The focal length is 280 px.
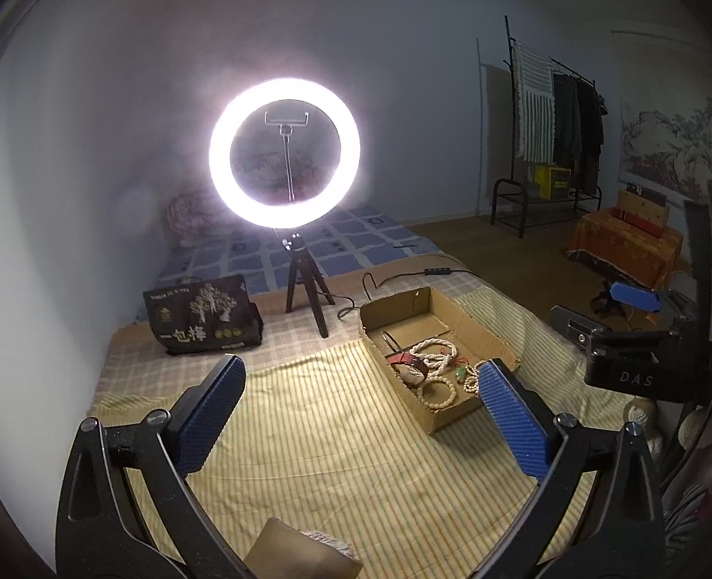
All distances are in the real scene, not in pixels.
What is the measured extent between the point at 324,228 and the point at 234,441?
0.956m

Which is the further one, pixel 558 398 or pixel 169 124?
pixel 169 124

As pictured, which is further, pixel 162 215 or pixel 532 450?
pixel 162 215

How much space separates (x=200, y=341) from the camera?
0.497 meters

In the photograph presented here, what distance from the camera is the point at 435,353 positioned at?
1.562 feet

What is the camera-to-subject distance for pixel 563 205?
2.305 metres

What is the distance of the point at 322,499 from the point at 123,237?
0.903 metres

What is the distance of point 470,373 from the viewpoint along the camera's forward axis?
0.418m

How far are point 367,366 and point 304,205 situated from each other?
300 mm

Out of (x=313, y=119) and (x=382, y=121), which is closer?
(x=313, y=119)

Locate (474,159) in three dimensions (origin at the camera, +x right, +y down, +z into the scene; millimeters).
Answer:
(957, -1041, 1955)

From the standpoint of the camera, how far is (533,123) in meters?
1.484

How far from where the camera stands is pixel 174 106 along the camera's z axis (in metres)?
1.103

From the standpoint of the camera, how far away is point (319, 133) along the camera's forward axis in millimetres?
424

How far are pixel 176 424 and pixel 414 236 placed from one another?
101.9cm

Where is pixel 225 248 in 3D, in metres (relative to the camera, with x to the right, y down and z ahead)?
(-0.532, -0.163, 1.055)

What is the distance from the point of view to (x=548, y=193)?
176.4 centimetres
